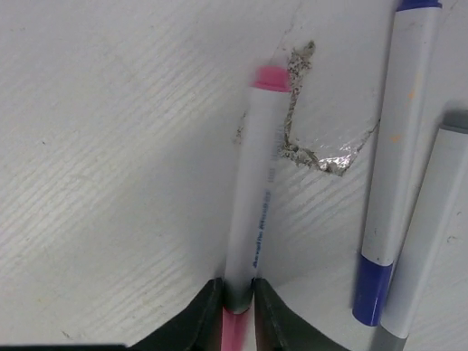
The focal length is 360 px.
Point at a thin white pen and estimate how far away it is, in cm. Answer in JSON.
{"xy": [255, 190], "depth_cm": 12.9}
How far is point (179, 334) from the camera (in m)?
0.09
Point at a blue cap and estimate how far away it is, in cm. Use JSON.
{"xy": [371, 289], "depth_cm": 14.5}
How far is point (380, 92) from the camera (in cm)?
12.5
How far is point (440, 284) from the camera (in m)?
0.15
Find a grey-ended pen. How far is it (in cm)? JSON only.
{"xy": [424, 235], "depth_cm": 14.0}
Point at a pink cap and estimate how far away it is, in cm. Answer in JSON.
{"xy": [234, 336], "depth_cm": 15.4}
